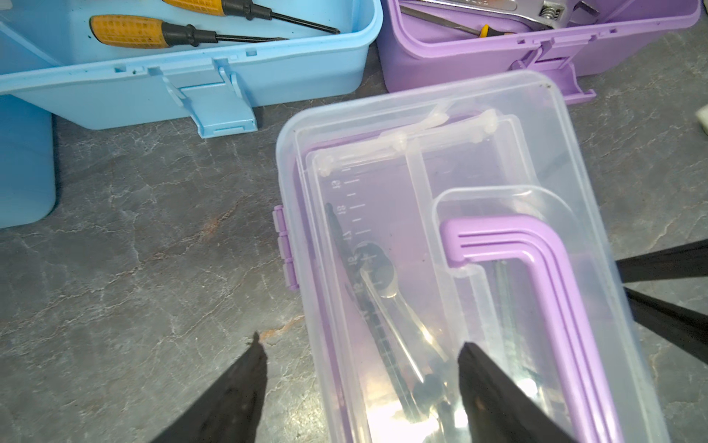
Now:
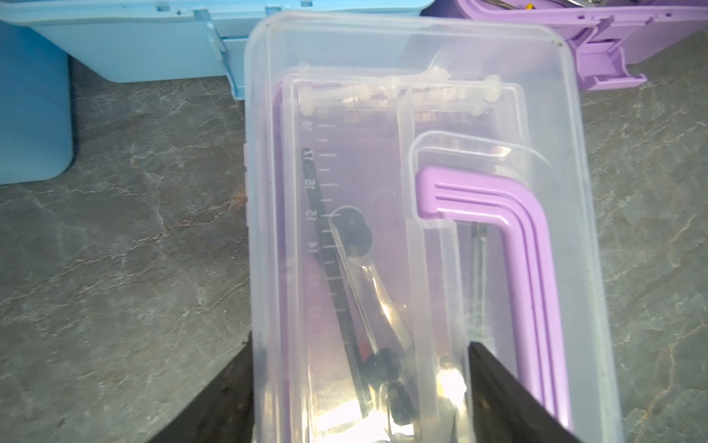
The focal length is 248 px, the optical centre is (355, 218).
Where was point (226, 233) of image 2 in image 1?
[197, 263]
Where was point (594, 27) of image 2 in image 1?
[538, 49]
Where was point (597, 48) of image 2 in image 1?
[547, 66]
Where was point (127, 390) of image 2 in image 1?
[105, 417]
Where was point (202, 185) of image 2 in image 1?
[174, 219]
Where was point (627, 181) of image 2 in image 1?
[597, 191]
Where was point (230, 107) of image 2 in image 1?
[199, 145]
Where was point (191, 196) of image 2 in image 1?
[164, 230]
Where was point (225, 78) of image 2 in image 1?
[191, 118]
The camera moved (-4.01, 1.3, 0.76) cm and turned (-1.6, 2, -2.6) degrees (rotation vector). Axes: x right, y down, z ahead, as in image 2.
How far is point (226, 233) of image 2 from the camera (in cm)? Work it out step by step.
In image 1: (197, 263)
Lens distortion: small
With the camera's turn undone = (197, 263) rotated by (1.6, -2, 2.6) degrees = (183, 249)
Parallax in x = 183 - 226 = -43 px
Pixels from centre = 183 - 355 = -172 px
Depth = (focal length × move right - pixels from centre × move ahead) / parallax = (248 × (-4.01) - (-172) × 0.76) / (-43) = (-994.48 - (-130.72)) / (-43) = -863.76 / (-43) = 20.1 cm
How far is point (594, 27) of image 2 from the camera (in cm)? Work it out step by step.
In image 1: (538, 49)
Lens distortion: small, but non-square pixels can throw off triangulation
Depth by eye ≈ 18.6 cm
